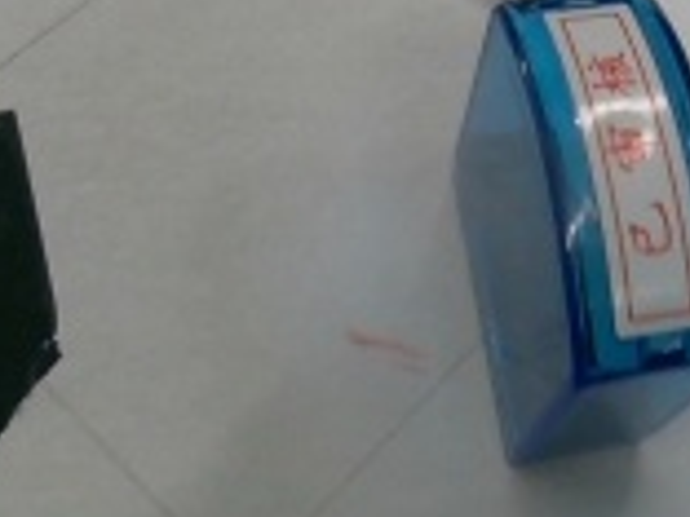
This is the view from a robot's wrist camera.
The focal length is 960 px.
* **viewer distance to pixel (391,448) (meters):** 0.144
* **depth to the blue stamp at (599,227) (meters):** 0.095
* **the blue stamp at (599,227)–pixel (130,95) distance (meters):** 0.097
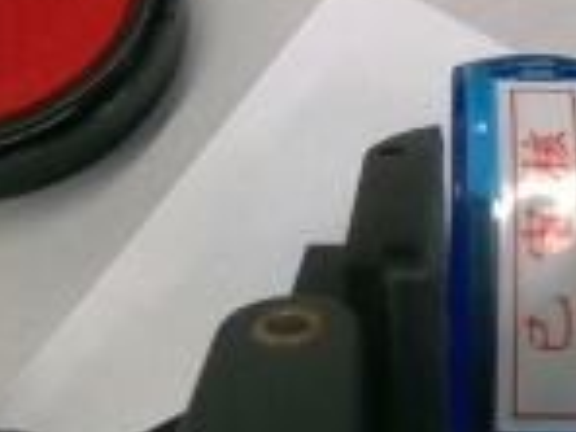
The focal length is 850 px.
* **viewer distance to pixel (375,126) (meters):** 0.148
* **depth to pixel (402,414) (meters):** 0.086
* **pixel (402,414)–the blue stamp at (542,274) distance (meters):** 0.022
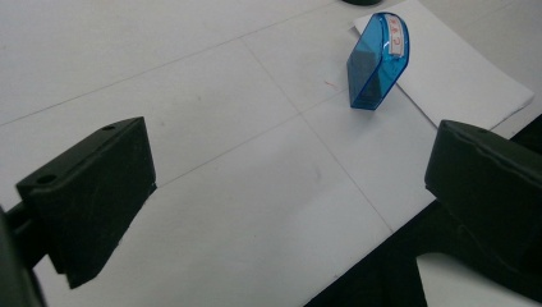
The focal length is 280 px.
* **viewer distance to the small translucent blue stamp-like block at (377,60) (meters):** 0.184
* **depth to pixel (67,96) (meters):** 0.195
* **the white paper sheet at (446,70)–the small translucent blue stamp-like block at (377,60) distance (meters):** 0.117
